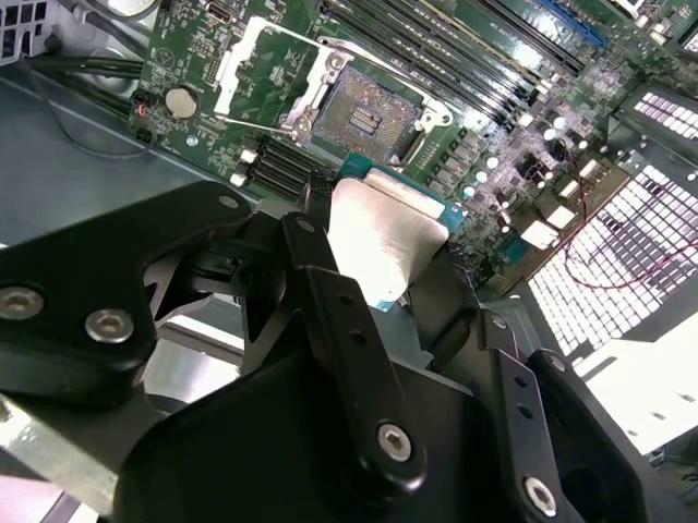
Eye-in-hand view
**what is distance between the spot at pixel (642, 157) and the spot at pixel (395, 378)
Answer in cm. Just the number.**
28.8

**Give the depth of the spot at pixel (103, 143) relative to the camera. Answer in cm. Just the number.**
28.4

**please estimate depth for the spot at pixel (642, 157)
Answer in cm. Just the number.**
27.7

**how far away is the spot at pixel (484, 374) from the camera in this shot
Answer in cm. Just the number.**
9.5

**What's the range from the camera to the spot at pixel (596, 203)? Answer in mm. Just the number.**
296

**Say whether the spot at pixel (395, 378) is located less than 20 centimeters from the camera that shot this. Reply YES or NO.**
YES

